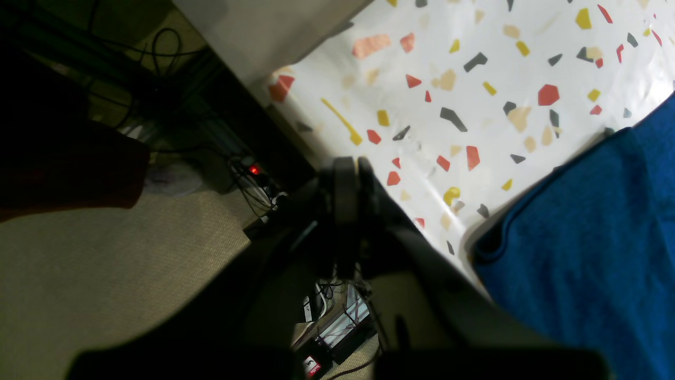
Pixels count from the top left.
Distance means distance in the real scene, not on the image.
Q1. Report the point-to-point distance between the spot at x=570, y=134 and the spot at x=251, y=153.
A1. 85.4 centimetres.

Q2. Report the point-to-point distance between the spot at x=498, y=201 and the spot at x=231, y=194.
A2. 87.7 centimetres.

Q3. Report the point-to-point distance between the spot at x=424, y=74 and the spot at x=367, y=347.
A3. 99.3 centimetres.

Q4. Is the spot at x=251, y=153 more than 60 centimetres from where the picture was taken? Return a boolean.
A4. True

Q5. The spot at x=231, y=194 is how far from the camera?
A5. 92.8 centimetres.

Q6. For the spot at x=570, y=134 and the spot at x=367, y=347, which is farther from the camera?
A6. The spot at x=367, y=347.

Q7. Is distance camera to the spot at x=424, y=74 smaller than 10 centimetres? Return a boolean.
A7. False

